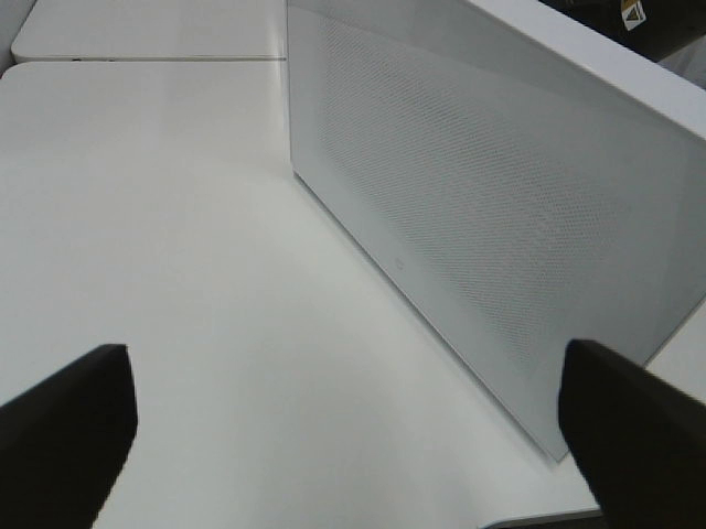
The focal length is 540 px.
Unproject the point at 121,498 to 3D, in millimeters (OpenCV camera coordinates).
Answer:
(-138, 156, 332)

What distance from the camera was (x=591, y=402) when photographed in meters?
0.11

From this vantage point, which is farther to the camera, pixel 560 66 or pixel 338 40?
pixel 338 40

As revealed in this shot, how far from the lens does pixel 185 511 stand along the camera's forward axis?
0.33 meters

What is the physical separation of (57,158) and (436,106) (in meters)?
0.41

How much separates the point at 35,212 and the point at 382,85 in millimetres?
341

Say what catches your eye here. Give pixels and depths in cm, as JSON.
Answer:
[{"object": "white dotted panel", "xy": [496, 220], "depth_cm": 31.2}]

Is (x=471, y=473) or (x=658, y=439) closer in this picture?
(x=658, y=439)

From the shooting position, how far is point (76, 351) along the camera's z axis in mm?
400

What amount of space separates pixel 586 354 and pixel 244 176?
45.8cm

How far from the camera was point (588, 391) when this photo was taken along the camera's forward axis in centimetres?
11.0

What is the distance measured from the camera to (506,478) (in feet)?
1.15

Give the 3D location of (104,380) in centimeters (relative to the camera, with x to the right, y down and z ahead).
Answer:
(-4.7, 2.7, 10.5)

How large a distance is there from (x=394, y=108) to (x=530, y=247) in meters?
0.13

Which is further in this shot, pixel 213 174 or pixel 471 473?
pixel 213 174

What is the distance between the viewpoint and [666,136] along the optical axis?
21.2 cm

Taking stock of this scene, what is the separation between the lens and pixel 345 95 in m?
0.40

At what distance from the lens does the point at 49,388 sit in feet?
0.31
